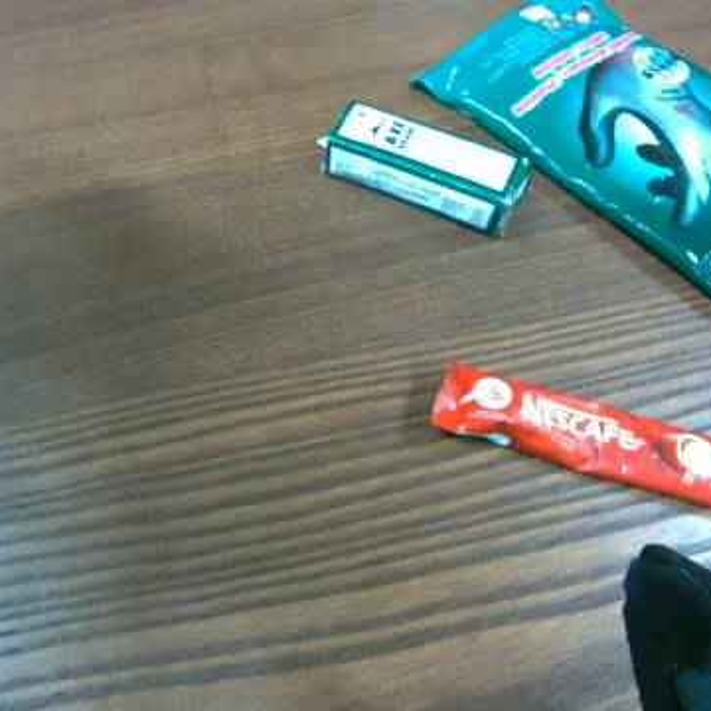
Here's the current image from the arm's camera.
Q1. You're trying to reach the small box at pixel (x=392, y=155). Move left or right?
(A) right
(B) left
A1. A

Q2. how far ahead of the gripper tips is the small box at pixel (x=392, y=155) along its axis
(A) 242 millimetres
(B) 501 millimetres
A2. A

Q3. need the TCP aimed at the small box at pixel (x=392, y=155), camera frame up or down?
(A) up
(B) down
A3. A

